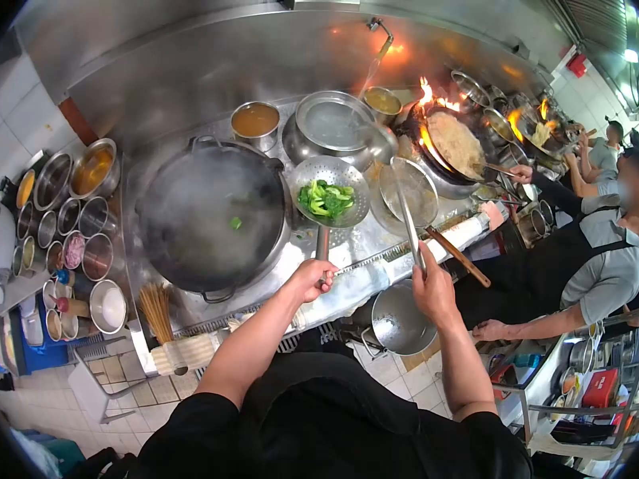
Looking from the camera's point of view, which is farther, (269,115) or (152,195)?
(269,115)

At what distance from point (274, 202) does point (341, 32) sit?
39.20 inches

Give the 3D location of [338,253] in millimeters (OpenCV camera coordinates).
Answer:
(66, 49, 842)

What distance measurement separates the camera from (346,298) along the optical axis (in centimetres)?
69.6

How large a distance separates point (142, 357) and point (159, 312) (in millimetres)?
182

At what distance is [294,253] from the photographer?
2.726 feet

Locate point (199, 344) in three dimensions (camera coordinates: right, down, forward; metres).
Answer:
(-0.358, 0.314, 0.624)

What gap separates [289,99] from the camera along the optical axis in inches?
38.46

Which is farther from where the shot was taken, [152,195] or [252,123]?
[252,123]

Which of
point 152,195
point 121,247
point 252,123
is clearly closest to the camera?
point 152,195

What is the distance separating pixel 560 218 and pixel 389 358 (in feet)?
4.842

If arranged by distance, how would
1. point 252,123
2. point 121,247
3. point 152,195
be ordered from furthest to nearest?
point 252,123
point 121,247
point 152,195

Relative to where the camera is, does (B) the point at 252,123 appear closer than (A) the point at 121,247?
No

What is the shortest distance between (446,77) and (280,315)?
5.151ft

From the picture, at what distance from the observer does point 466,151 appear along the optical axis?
0.911m

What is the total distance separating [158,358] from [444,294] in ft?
2.660

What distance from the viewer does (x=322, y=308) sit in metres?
0.676

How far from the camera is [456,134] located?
0.929 m

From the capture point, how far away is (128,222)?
28.29 inches

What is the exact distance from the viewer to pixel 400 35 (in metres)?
1.005

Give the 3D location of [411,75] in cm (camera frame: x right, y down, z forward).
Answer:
(53.4, -95.3, 113.4)

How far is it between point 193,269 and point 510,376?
1584 millimetres

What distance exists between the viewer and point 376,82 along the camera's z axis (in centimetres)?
111.9
